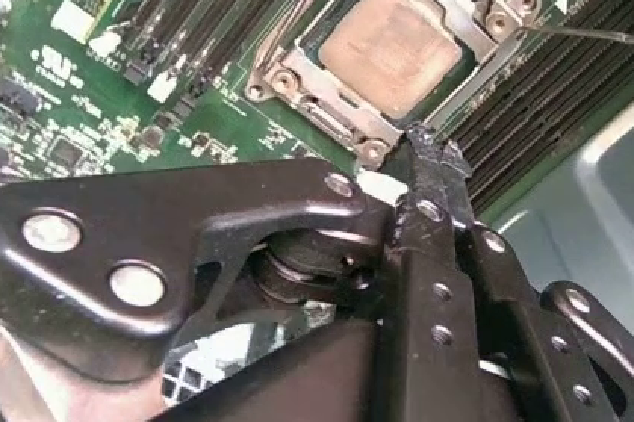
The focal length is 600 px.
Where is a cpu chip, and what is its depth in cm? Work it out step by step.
Location: (391, 49)
Edge pixels: (354, 91), (435, 3)
Apparent size = √((435 - 354)² + (91 - 3)²) = 120 px
Physical size ≈ 4.4 cm
Depth = focal length × physical size / apparent size = 600 × 4.4 / 120 = 22.0 cm
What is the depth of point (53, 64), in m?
0.23
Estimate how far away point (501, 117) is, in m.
0.25
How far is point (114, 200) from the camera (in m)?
0.08
